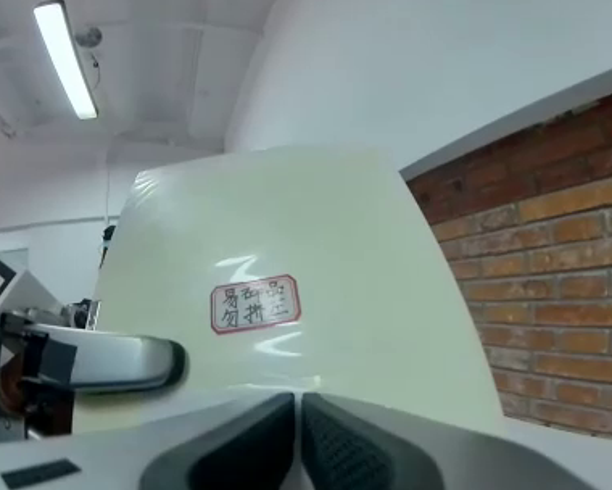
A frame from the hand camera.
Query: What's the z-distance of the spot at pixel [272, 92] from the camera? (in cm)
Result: It's about 144.6cm away.
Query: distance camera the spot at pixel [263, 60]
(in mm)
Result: Roughly 1623mm.
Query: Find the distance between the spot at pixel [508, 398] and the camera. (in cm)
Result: Its depth is about 44.3cm.
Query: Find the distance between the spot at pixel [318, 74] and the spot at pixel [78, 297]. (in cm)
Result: The distance is about 311.3cm.
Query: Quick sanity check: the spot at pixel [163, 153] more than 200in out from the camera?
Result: no
